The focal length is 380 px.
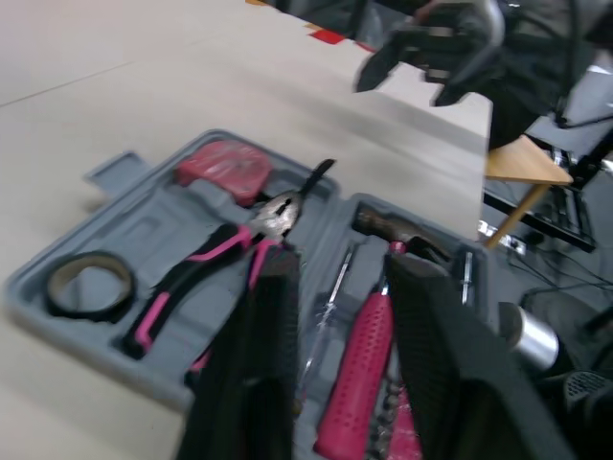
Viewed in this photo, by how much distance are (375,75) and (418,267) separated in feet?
0.905

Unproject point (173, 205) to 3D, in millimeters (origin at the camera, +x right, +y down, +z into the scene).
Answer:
(-88, -17, 242)

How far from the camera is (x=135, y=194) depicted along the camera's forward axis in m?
0.241

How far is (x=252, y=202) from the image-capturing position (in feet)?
0.891

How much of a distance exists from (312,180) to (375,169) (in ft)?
0.329

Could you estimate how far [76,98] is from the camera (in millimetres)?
315

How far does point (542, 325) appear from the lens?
1.258 ft

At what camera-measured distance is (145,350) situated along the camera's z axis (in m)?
0.171

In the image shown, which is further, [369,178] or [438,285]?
[369,178]

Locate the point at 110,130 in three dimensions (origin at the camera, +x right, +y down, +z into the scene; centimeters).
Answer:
(-15.7, -7.9, 29.3)

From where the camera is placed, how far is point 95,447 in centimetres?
14.8

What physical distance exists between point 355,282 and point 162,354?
0.403ft

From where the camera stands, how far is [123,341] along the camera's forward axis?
6.80 inches

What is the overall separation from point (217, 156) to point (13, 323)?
16.2 centimetres

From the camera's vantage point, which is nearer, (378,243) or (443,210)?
(378,243)

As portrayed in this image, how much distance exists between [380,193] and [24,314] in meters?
0.269

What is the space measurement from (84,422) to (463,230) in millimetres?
309

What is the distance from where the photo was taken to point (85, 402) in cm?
15.7

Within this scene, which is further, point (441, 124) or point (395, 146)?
point (441, 124)

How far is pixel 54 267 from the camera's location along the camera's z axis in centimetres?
18.6

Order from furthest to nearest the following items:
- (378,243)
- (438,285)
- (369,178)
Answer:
(369,178) > (378,243) > (438,285)

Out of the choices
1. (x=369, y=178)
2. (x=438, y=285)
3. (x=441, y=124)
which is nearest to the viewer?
(x=438, y=285)

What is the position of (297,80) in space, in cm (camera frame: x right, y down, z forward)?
(-1.6, -18.7, 46.3)
